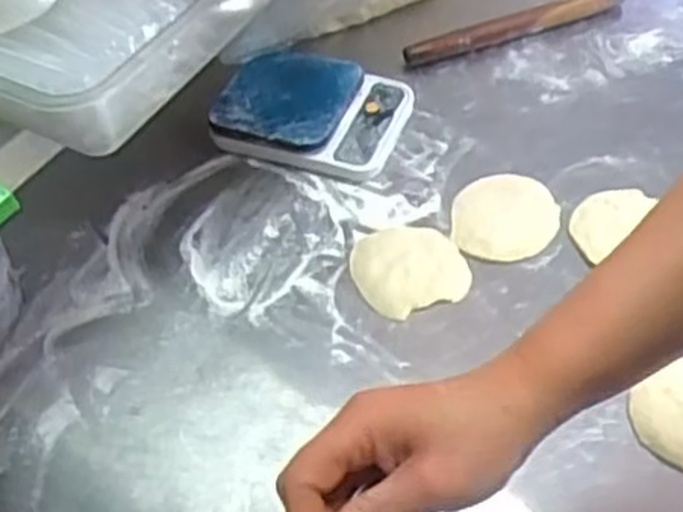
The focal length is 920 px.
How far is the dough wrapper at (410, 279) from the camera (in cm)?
79.8
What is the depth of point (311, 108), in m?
0.89
